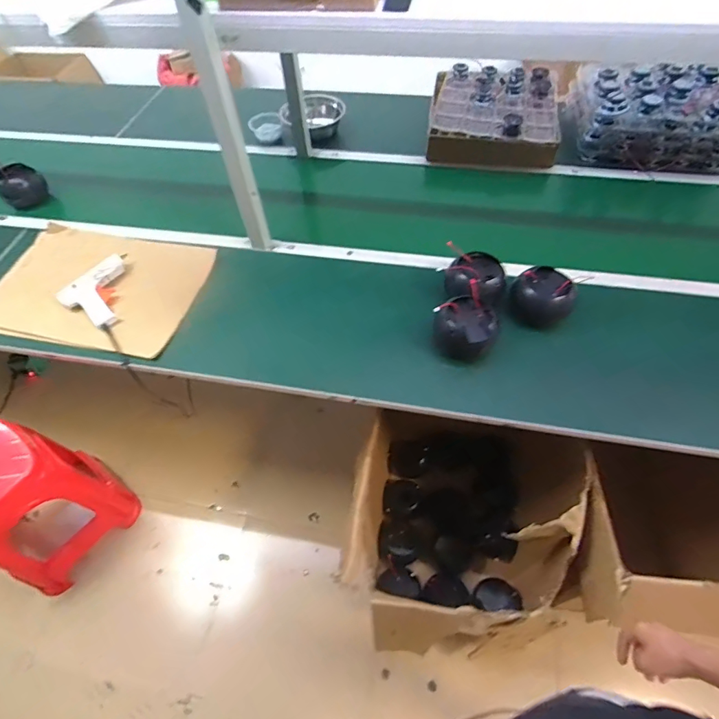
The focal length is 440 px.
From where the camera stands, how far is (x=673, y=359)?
101.4 cm

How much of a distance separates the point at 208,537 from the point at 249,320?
0.734m

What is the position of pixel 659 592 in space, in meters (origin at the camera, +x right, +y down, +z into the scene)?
(0.607, 0.471, 0.890)

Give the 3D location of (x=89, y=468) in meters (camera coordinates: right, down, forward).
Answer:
(-0.913, 0.367, 1.468)

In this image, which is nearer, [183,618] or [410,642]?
[410,642]

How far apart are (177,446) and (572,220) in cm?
161.1

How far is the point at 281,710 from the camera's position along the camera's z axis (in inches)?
46.98

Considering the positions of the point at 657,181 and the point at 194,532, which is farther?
the point at 194,532

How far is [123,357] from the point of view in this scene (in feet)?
3.192

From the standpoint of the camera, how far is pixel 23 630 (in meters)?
1.323

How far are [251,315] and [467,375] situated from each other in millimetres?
616

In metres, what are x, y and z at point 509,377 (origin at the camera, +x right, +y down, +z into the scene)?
(0.353, 0.042, 1.035)

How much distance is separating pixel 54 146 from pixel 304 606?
1.569m

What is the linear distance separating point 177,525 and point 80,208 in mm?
1071

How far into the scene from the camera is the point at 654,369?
1.017 metres

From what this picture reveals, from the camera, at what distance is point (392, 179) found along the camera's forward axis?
1.409m

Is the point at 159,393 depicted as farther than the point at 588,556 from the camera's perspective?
Yes

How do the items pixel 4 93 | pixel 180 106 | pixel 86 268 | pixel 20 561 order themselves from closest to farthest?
pixel 86 268
pixel 20 561
pixel 180 106
pixel 4 93

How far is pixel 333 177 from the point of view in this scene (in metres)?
1.457

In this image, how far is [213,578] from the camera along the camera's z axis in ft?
4.501

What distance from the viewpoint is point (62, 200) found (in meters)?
1.374

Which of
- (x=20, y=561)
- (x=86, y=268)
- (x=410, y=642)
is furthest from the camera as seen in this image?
(x=20, y=561)

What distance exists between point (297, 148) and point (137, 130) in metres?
0.615
